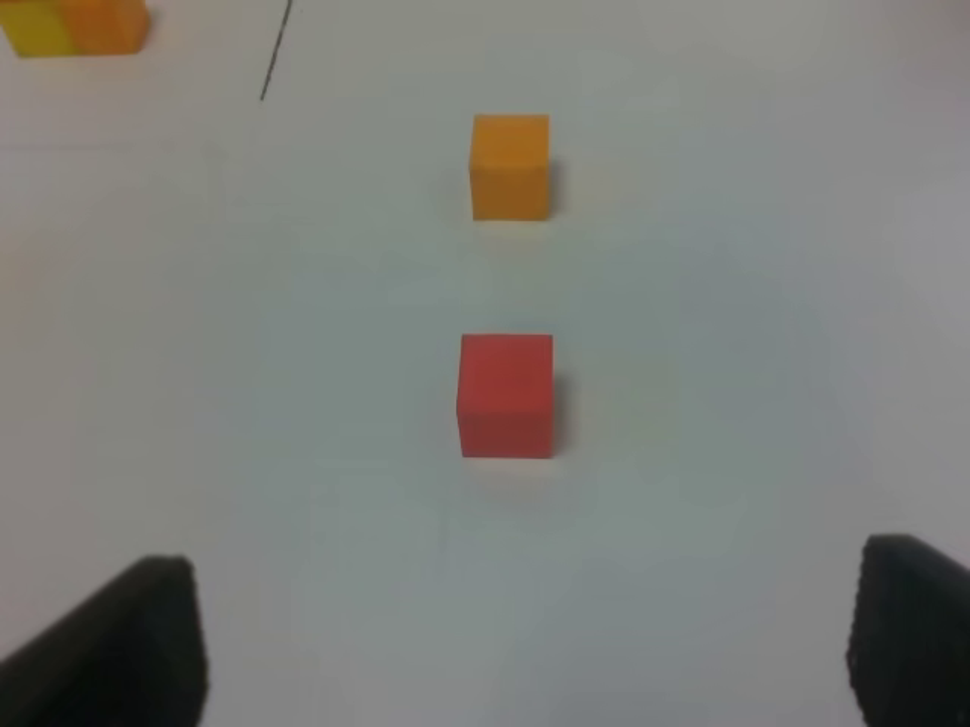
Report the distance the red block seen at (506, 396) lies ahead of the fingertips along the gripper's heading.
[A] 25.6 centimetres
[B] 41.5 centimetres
A
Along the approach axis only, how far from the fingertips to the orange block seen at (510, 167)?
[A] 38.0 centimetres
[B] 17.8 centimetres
A
